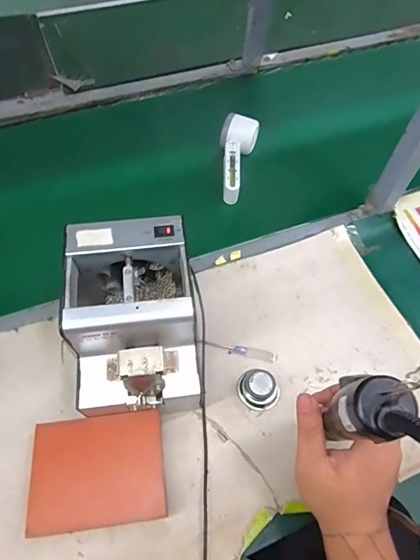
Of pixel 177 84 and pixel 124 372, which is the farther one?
pixel 177 84

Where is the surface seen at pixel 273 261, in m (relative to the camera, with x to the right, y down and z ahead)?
(0.093, -0.027, 0.578)

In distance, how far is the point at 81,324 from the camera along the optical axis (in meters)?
0.367

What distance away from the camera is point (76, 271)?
16.09 inches

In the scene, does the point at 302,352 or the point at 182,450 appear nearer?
the point at 182,450

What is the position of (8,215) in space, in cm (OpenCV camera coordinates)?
(-30.0, -9.6, 59.1)

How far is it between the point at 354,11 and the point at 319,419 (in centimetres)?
131.6

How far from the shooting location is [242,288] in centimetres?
55.8

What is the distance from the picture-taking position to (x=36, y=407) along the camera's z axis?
0.464m

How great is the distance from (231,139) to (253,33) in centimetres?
31.7

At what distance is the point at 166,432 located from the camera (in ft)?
1.497

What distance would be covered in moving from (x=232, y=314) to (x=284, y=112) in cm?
49.9

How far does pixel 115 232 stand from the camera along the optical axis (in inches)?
16.24

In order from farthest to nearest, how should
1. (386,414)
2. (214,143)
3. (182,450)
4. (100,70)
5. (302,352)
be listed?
(100,70) > (214,143) > (302,352) > (182,450) > (386,414)

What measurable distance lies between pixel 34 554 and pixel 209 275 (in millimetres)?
366

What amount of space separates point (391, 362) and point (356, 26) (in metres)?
1.135

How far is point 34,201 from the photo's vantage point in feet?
1.997

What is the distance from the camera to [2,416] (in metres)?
0.460

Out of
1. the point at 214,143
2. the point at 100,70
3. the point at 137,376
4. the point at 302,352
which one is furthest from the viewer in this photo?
the point at 100,70

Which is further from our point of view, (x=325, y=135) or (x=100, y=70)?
(x=100, y=70)

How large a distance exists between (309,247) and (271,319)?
131mm

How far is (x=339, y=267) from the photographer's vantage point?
57.7cm

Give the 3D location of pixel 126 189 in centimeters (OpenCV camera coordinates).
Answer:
(-14.5, -15.7, 69.1)
